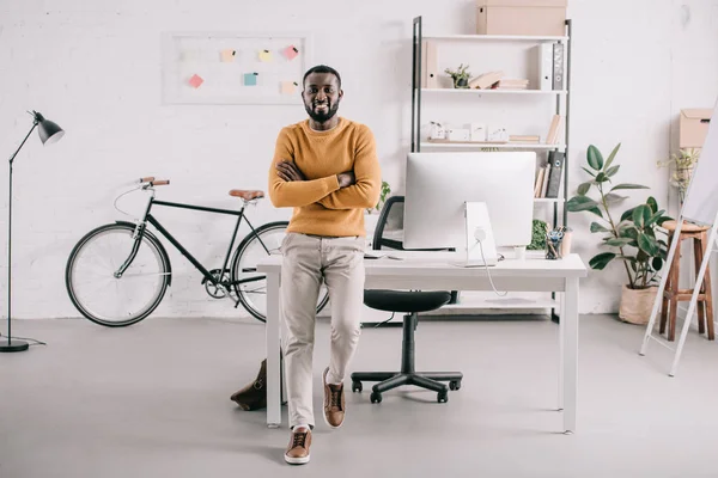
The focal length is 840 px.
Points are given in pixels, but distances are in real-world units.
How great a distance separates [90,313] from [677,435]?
3489mm

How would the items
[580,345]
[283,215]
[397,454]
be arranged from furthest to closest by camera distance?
[283,215] → [580,345] → [397,454]

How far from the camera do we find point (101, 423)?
3.30 meters

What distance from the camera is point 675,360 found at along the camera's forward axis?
4.01m

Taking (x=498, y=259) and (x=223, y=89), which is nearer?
(x=498, y=259)

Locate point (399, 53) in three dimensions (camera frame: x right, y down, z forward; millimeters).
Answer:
(255, -1185, 5359)

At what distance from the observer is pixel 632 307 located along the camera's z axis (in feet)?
17.3

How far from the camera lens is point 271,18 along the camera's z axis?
530cm

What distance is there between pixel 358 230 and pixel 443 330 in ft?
6.97

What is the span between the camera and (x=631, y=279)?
17.5 feet

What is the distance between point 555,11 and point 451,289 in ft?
8.89

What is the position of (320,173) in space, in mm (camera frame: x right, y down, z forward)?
(-141, -237, 3059)

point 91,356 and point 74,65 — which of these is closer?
point 91,356

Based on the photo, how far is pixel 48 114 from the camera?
17.4 ft

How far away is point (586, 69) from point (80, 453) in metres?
3.96

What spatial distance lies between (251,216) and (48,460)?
273 centimetres

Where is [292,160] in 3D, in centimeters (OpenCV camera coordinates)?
(-24, -29, 308)

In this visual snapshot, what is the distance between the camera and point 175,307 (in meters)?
5.46

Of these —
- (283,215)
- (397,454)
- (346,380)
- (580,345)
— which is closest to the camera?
(397,454)

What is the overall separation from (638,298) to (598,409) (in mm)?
1977

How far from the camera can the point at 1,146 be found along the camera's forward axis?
532cm

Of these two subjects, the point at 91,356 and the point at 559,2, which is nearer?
the point at 91,356

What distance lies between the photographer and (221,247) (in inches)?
214
